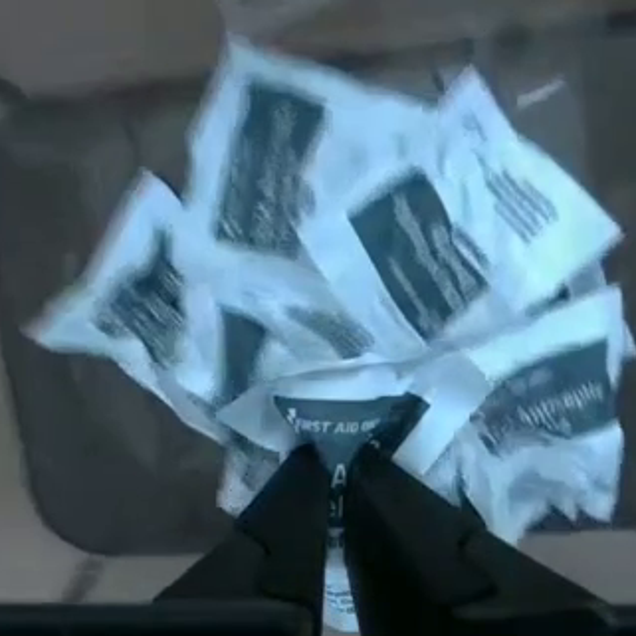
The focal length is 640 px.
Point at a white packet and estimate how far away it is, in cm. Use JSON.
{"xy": [296, 125], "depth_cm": 13.6}
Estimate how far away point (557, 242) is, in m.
0.132
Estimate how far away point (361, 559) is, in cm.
8.6
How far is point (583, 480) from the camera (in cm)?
14.2
